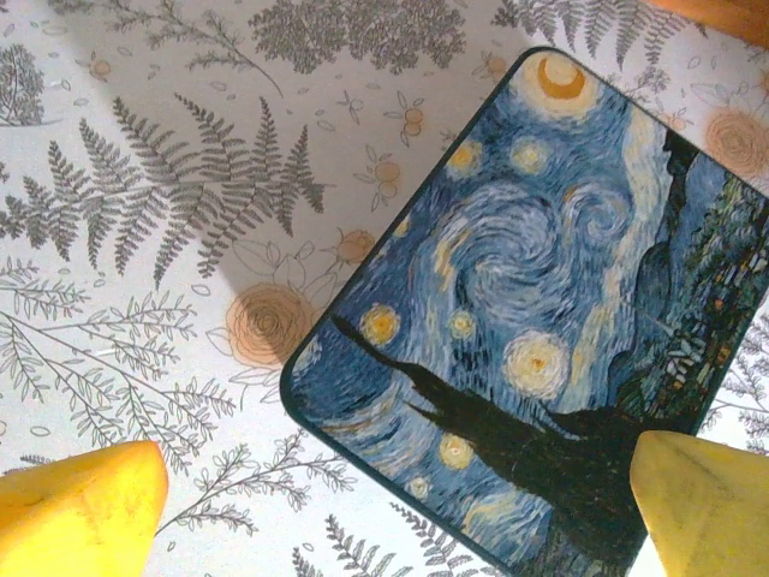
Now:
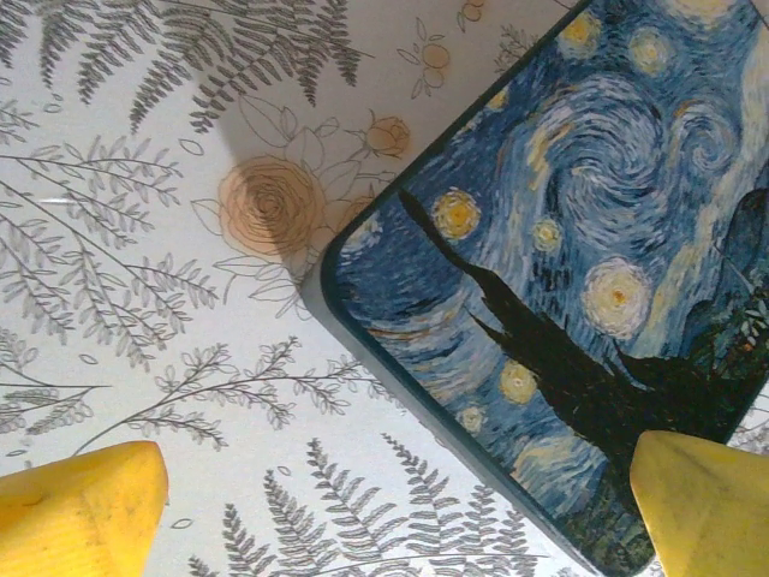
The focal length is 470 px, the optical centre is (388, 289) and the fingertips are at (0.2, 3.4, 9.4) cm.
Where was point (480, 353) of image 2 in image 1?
[418, 432]
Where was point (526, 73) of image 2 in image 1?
[423, 201]
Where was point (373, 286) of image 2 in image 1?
[320, 393]
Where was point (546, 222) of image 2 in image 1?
[459, 315]
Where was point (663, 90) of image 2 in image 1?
[549, 182]
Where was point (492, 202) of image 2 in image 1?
[409, 308]
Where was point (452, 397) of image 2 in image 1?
[398, 471]
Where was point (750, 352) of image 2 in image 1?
[681, 389]
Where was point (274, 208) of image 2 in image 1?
[271, 325]
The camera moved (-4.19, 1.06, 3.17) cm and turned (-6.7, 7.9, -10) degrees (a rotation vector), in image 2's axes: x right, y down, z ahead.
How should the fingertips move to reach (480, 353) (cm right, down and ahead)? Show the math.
In image 1: (418, 432)
Lens distortion: small
With the camera's turn undone = (418, 432) rotated by (6.7, -7.9, 10) degrees = (333, 372)
Disparity in x = 333 - 480 = -147 px
Pixels from centre = 333 - 388 = -55 px
Depth = (focal length * move right - pixels from centre * move ahead) / disparity = (470 * (-4.19) - (-55) * 3.17) / (-147) = (-1969.3 - (-174.35)) / (-147) = -1794.95 / (-147) = 12.2 cm
Right of the camera = (x - centre x) * depth / focal length = (480 - 388) * 12.2 / 470 = 2.4 cm
Down from the camera = (y - centre y) * depth / focal length = (353 - 289) * 12.2 / 470 = 1.7 cm
From the fingertips = (right, down, depth) - fingertips = (2.4, 1.7, 12.2) - (0.2, 3.4, 9.4) = (2.2, -1.7, 2.8) cm
Between the fingers? no
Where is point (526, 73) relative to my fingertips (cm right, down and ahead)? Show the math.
In image 1: (423, 201)
Lens distortion: small
With the camera's turn undone = (423, 201) rotated by (6.7, -7.9, 10) degrees = (378, 145)
Disparity in x = 378 - 526 = -148 px
Pixels from centre = 378 - 388 = -10 px
Depth = (focal length * move right - pixels from centre * move ahead) / disparity = (470 * (-4.19) - (-10) * 3.17) / (-148) = (-1969.3 - (-31.7)) / (-148) = -1937.6 / (-148) = 13.1 cm
Right of the camera = (x - centre x) * depth / focal length = (526 - 388) * 13.1 / 470 = 3.8 cm
Down from the camera = (y - centre y) * depth / focal length = (73 - 289) * 13.1 / 470 = -6.0 cm
From the fingertips = (right, down, depth) - fingertips = (3.8, -6.0, 13.1) - (0.2, 3.4, 9.4) = (3.6, -9.4, 3.7) cm
Between the fingers? no
